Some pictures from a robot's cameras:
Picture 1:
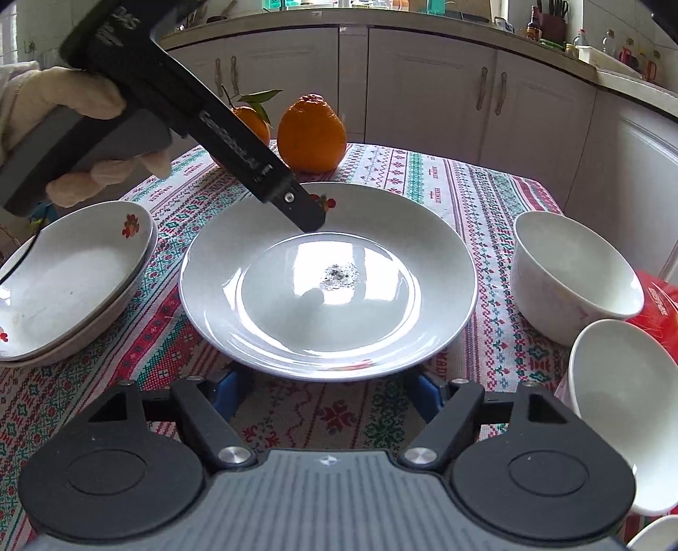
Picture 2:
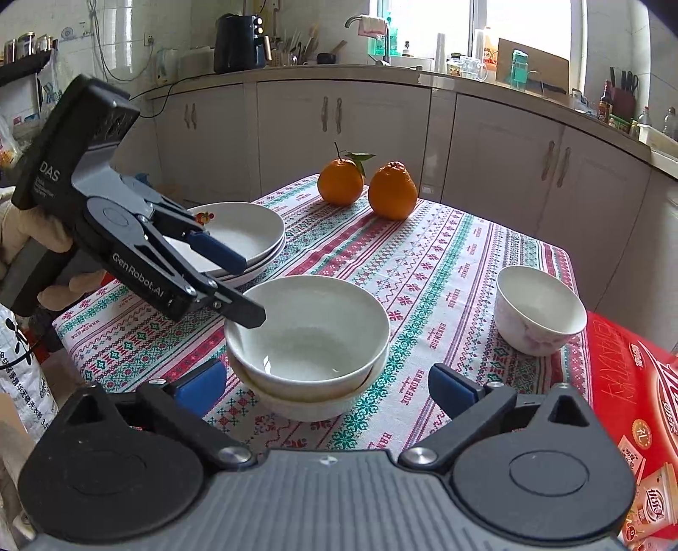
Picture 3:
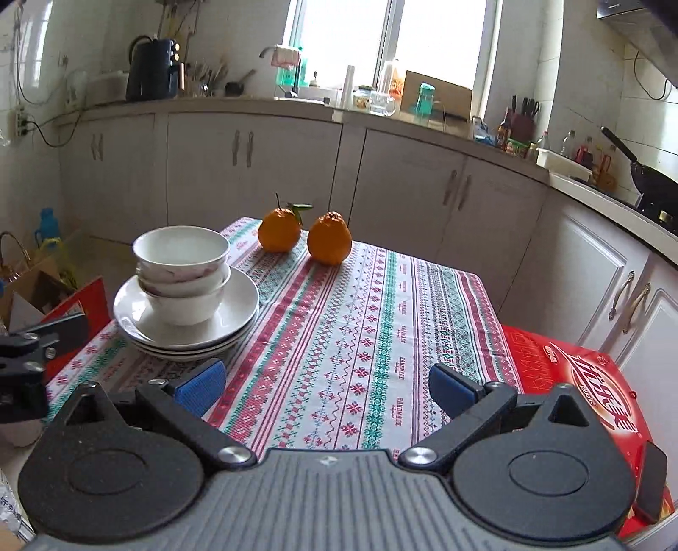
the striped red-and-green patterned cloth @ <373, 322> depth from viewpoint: 17.7 inches.
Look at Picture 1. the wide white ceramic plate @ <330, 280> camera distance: 7.3 inches.
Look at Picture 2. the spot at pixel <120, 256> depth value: 5.1 inches.
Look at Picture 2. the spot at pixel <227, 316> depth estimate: 7.3 inches.
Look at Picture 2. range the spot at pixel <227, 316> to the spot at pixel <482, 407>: 6.0 inches.
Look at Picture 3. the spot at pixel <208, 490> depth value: 1.7 inches.
